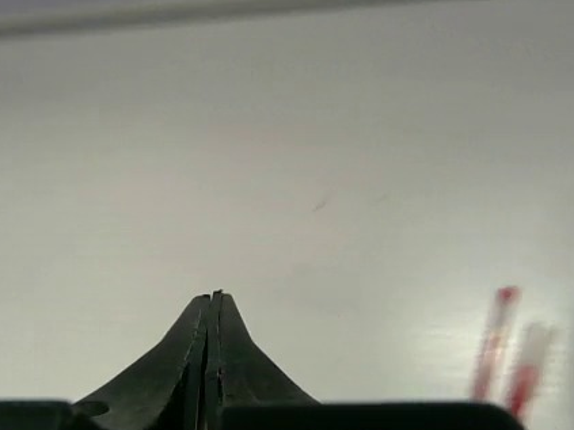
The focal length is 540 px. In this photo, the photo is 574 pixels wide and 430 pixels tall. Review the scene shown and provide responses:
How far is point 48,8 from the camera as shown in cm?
58.6

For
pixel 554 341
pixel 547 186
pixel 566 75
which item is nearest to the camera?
pixel 554 341

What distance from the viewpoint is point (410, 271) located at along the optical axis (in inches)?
14.80

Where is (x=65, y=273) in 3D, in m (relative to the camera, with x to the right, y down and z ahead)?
(-0.193, 0.051, 0.449)

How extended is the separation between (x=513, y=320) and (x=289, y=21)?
12.77 inches

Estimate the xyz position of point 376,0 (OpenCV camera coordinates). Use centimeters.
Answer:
(7.8, -18.9, 49.0)

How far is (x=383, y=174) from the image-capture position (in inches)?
16.26

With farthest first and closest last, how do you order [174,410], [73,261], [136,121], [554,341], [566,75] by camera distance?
[136,121]
[73,261]
[566,75]
[554,341]
[174,410]

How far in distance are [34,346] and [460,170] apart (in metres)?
0.364

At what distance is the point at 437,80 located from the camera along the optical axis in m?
0.436

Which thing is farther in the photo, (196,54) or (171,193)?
(196,54)

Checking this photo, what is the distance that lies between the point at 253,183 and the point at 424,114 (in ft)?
0.467

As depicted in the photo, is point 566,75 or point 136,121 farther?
point 136,121

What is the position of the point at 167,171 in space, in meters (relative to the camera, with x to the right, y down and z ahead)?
(-0.105, -0.038, 0.467)

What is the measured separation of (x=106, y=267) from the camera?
44.0cm

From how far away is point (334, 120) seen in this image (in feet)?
1.460

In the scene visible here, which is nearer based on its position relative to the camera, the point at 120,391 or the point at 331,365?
the point at 120,391

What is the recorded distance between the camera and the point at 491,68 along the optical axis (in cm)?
42.9

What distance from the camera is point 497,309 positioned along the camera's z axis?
35.1cm

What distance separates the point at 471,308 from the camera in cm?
35.6

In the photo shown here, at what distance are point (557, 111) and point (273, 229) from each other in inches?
8.58

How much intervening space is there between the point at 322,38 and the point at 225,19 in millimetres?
107

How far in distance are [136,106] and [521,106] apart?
0.332m
